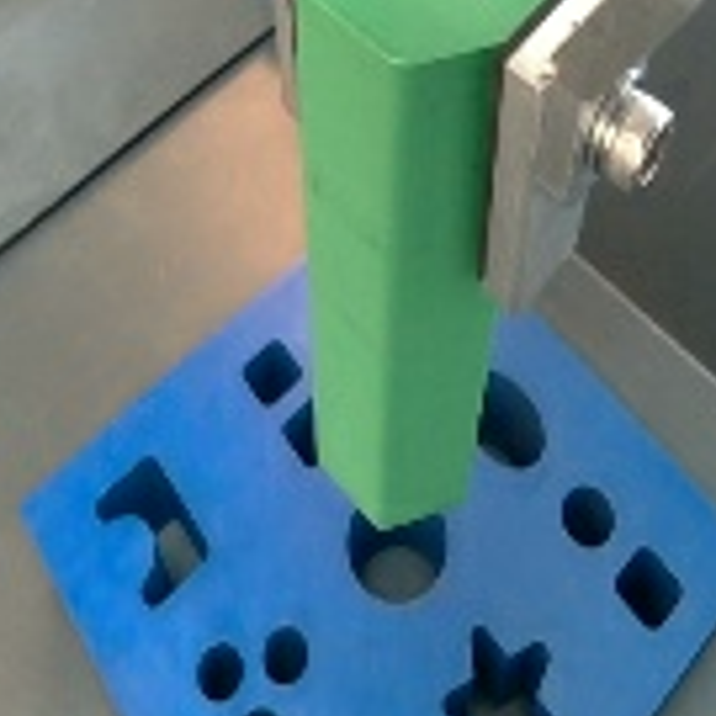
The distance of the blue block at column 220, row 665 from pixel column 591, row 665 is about 0.15 m.
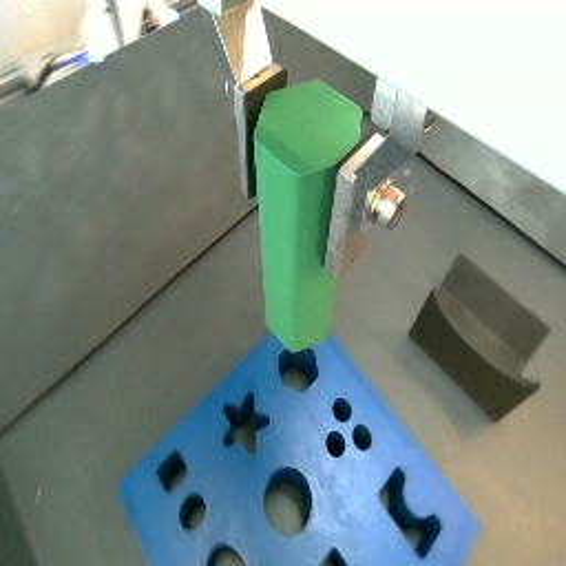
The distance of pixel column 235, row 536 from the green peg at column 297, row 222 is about 0.24 m.
